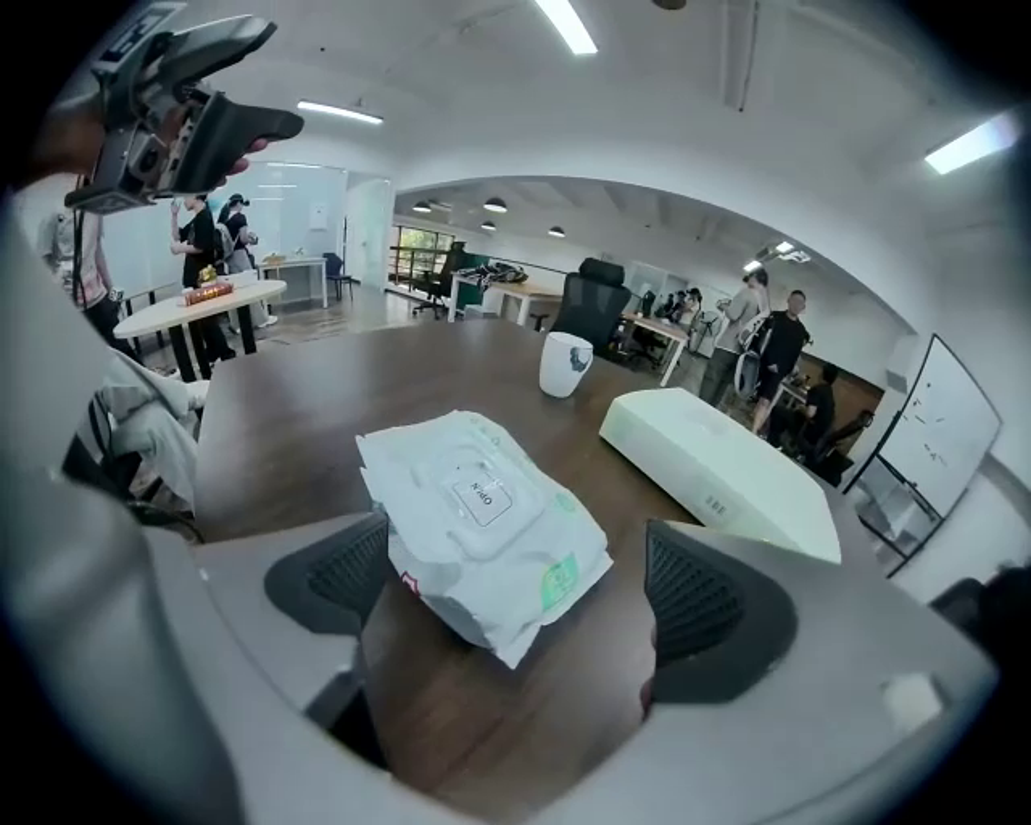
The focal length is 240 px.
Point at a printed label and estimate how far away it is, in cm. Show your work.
Position in the image: (480, 493)
Edges: (470, 478), (498, 516)
Size in the image = √((498 − 470)² + (516 − 478)²) = 47 px
Physical size ≈ 3.4 cm
Depth = focal length × physical size / size in the image = 240 × 3.4 / 47 = 17.4 cm
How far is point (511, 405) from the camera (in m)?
0.358
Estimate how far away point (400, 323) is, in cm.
296.4
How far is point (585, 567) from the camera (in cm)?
13.8
